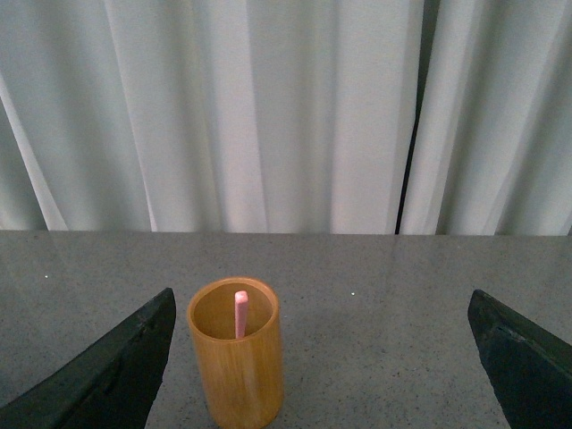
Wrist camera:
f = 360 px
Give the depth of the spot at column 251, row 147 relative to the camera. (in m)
0.572 m.

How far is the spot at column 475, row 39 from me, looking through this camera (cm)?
49.9 cm.

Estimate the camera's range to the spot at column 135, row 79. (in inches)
20.3 in.

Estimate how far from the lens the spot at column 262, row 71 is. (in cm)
50.7 cm.

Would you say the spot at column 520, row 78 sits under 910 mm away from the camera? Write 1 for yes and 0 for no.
1

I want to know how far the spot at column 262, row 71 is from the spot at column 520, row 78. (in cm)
37.4 cm.

